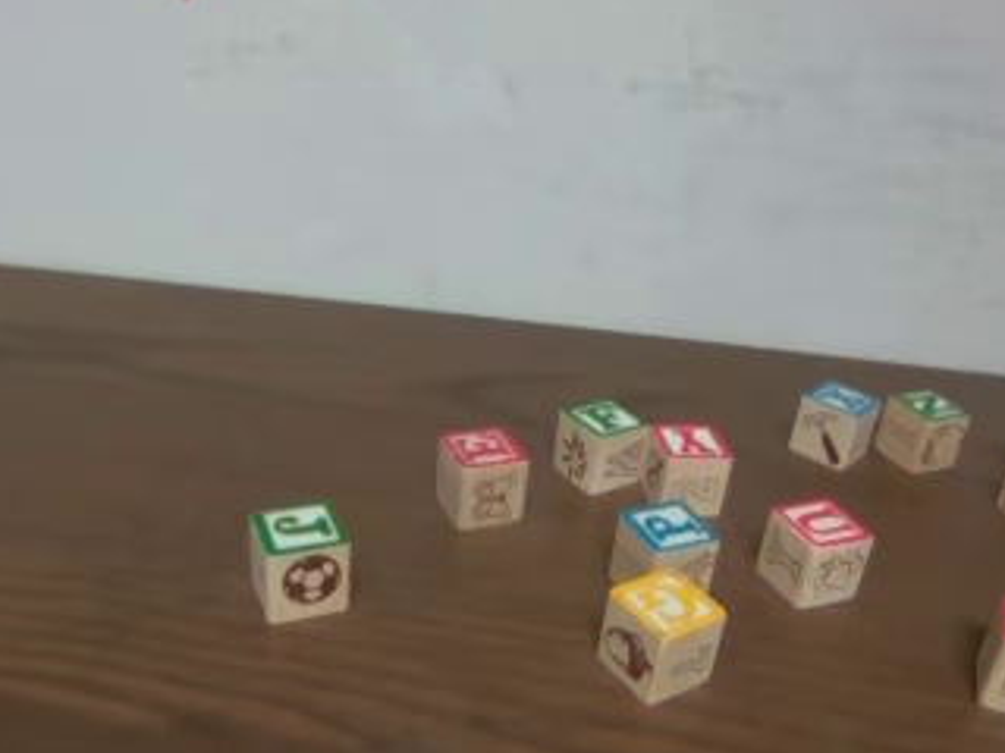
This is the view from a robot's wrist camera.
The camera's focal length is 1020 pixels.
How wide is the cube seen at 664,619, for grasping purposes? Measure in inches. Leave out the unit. 2
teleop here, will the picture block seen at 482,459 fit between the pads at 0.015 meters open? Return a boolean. false
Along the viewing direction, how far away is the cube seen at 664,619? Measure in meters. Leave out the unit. 0.34
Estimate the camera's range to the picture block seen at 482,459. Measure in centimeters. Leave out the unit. 42
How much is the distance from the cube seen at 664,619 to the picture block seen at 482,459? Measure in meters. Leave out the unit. 0.11
